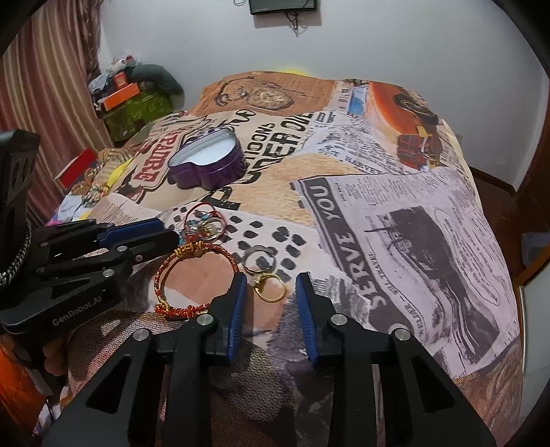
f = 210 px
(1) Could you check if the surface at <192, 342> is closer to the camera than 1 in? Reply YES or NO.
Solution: NO
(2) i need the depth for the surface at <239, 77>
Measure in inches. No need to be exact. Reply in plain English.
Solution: From the lens, the surface at <239, 77> is about 23 in away.
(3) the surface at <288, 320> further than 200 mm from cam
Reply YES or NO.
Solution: NO
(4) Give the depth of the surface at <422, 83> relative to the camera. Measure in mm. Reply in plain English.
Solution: The range from the camera to the surface at <422, 83> is 820 mm.
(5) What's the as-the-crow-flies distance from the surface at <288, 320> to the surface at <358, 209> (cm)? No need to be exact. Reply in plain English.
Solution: The real-world distance between the surface at <288, 320> and the surface at <358, 209> is approximately 12 cm.
